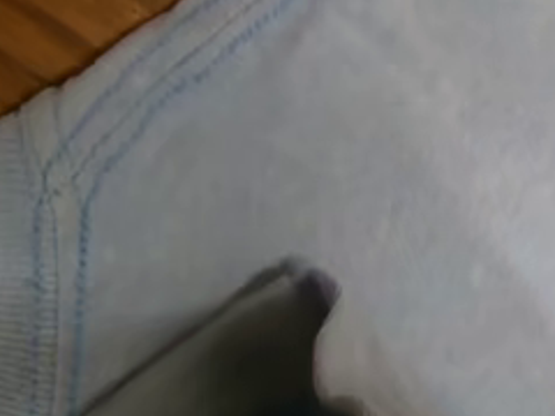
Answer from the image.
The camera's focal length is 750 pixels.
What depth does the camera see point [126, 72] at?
148 millimeters
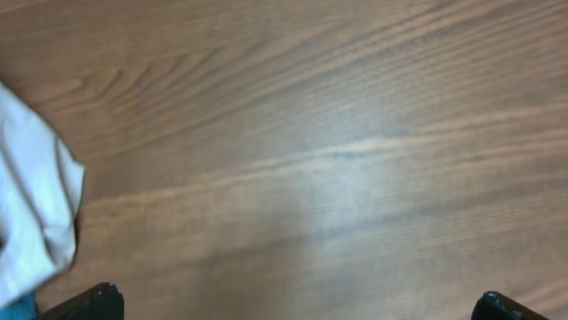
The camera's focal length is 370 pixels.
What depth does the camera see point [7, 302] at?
297 millimeters
